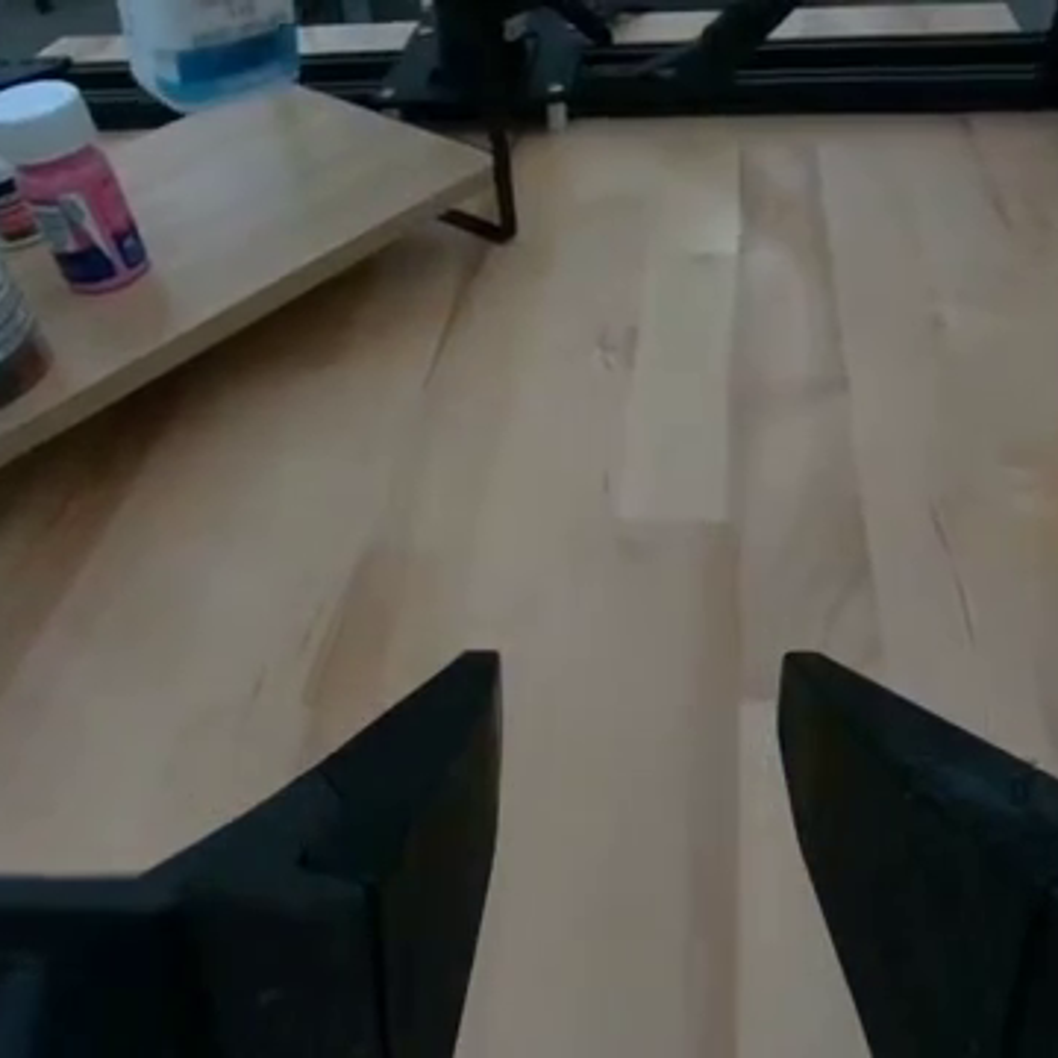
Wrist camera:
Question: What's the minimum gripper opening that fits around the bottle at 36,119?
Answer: approx. 0.035m

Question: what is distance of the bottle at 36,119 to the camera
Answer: approx. 0.361m

